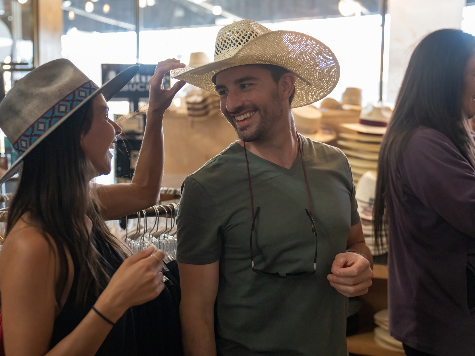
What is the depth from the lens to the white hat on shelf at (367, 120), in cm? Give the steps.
Edge pixels: (339, 124), (385, 131)
Actual size across the view ≈ 35.2 cm
Apparent size = √((385 − 339)² + (131 − 124)²) = 47 px
Focal length ≈ 440 px
Depth = focal length × actual size / apparent size = 440 × 35.2 / 47 = 329.5 cm
